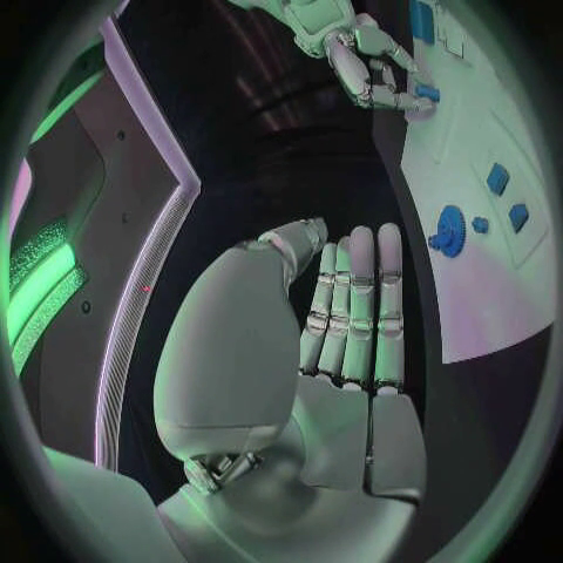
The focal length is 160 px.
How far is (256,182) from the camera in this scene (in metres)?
1.05

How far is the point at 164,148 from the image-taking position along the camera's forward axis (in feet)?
3.56

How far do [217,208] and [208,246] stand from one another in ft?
0.98

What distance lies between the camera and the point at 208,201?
4.059ft

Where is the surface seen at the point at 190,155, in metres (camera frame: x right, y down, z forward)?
(-0.971, -1.061, 1.301)

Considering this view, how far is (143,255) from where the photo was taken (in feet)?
3.32

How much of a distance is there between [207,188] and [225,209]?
531 millimetres

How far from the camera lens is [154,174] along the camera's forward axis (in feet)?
3.43

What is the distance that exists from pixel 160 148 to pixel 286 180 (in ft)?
4.29

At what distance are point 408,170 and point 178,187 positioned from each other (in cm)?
173.6

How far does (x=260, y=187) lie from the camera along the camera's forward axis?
1011 millimetres

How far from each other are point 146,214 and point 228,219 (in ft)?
2.71

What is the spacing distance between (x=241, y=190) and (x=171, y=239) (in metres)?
0.74

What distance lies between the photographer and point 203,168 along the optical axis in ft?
4.47

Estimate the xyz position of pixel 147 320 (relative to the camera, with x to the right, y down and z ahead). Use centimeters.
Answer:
(-112.9, 25.9, 101.7)

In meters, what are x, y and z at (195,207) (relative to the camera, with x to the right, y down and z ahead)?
(-0.830, -0.565, 1.306)

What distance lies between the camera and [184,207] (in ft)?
4.31

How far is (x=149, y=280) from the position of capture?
41.32 inches
